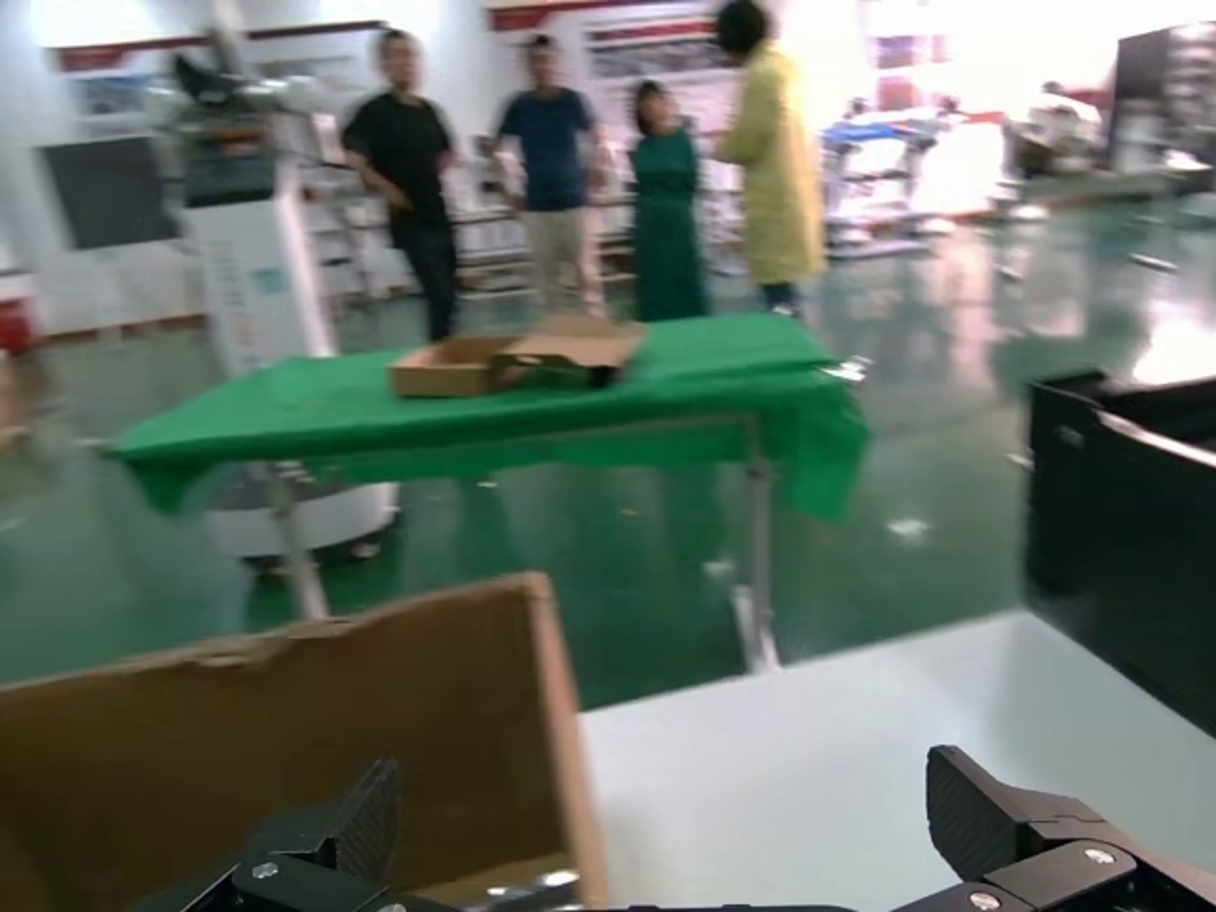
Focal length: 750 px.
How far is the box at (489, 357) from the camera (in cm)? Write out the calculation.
True size ≈ 40.6 cm
Endpoints: (393, 364), (637, 347)
Size in the image = √((637 - 393)² + (364 - 347)²) = 245 px
Depth = focal length × true size / size in the image = 750 × 40.6 / 245 = 124.3 cm
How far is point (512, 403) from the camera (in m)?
1.14
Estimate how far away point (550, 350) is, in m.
1.18
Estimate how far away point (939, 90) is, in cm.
601.6
